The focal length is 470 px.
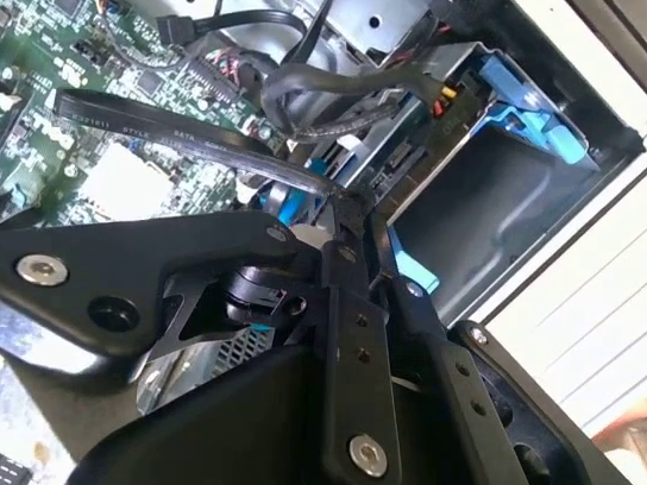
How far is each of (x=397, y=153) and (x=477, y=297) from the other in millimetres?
67

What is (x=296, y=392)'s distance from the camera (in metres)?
0.078

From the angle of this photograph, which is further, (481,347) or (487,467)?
(481,347)

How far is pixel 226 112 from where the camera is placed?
0.293 meters

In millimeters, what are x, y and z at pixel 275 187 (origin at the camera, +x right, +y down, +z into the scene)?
(-21, -24, 210)

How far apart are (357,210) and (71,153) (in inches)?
9.17

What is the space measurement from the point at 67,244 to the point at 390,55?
0.573 feet

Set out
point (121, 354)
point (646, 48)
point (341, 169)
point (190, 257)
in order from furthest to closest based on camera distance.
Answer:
point (341, 169)
point (646, 48)
point (190, 257)
point (121, 354)

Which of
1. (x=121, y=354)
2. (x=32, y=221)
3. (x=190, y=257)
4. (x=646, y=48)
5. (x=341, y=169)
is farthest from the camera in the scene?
(x=32, y=221)

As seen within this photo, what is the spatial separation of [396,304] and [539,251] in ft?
0.278

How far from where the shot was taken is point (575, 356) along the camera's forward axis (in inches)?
15.35

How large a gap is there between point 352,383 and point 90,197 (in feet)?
0.921

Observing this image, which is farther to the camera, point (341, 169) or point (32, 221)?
point (32, 221)

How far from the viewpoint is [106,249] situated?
79mm

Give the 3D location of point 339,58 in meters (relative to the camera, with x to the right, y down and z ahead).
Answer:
(0.010, -0.115, 0.294)

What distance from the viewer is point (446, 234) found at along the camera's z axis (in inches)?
9.59

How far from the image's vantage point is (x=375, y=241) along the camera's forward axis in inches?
5.47

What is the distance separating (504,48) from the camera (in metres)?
0.164

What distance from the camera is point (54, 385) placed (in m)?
0.065

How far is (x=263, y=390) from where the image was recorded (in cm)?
7.5

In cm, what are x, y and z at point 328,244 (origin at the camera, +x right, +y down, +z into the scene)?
(0.1, 0.0, 12.0)

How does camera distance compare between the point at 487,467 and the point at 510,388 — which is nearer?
the point at 487,467

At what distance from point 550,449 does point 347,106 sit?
0.174 m
